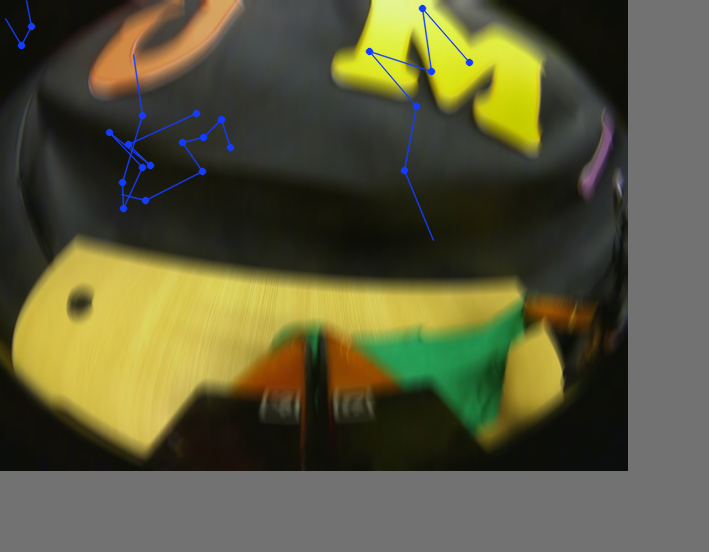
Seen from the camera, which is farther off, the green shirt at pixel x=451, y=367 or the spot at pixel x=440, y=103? The spot at pixel x=440, y=103 is the more distant one.
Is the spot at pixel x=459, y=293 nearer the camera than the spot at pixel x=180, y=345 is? No.
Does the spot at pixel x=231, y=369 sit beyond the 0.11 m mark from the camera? Yes.
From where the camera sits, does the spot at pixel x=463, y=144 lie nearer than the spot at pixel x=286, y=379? No.
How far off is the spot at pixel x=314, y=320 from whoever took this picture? I'd estimate 0.253 m.
